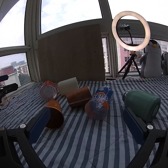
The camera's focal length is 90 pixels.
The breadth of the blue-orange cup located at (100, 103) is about 56 millimetres.
